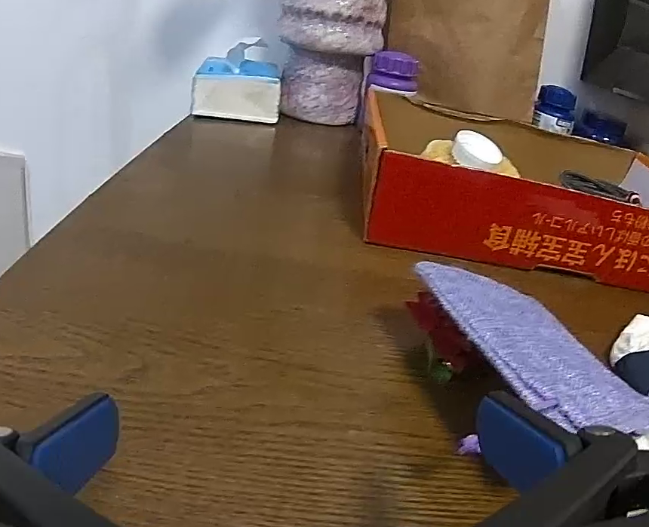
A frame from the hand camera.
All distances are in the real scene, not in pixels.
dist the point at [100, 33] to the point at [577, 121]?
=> Around 28.1 inches.
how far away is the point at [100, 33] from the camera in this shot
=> The camera is 29.5 inches from the point at [100, 33].
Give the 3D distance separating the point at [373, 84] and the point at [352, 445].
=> Just about 19.7 inches.
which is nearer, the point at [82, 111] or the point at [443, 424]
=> The point at [443, 424] is closest.
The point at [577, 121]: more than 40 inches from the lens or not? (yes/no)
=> no
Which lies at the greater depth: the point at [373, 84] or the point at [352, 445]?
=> It would be the point at [373, 84].
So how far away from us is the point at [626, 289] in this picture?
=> I'd estimate 16.0 inches.
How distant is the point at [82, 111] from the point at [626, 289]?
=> Looks like 31.0 inches.
